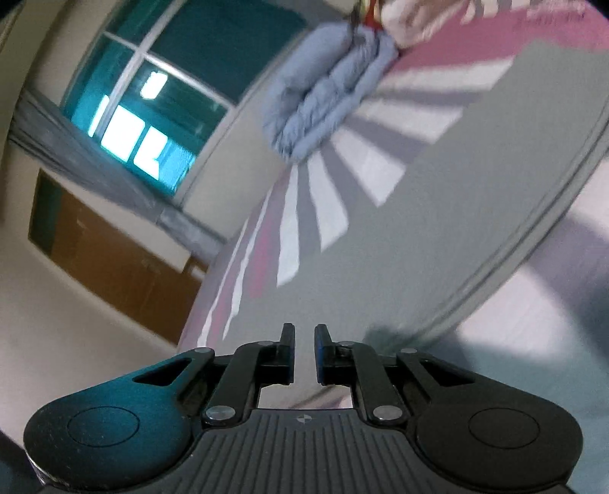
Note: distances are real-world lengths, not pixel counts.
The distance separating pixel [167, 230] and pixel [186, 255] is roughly 0.27 m.
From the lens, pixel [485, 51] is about 0.29 m away.
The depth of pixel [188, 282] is 2.06 m.
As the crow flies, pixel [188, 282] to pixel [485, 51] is 2.21 m.
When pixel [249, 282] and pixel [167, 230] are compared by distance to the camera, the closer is pixel [249, 282].
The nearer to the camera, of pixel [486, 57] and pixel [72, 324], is pixel [486, 57].
